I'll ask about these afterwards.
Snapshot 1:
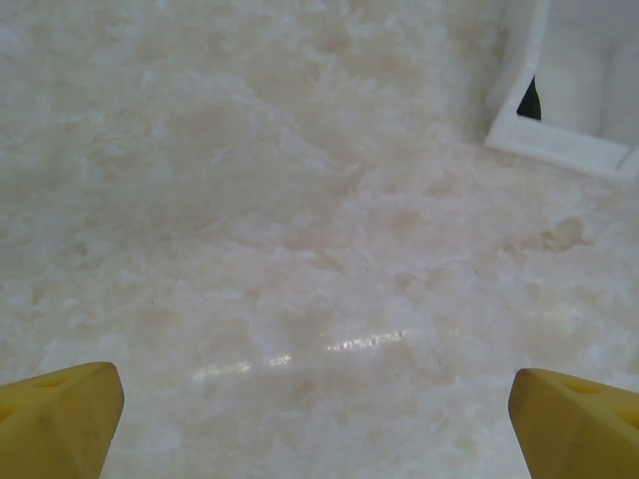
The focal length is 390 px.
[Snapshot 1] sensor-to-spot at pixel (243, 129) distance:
13.9 inches.
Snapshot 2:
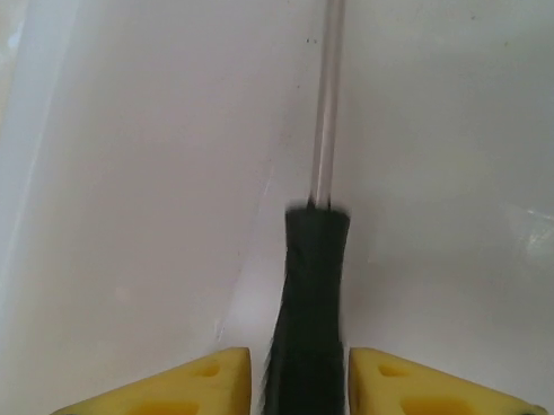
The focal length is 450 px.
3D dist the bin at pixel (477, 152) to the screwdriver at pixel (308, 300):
2.3 inches.
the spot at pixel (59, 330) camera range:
6.5 inches.
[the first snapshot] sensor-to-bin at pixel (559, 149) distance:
12.4 inches.
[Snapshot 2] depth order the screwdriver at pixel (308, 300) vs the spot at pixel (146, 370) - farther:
The spot at pixel (146, 370).
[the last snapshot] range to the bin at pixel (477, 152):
4.4 inches.
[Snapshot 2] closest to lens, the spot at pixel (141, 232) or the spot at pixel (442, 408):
The spot at pixel (442, 408).
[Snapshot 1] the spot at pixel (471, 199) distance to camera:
13.4 inches.
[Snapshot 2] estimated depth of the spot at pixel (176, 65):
5.7 inches.
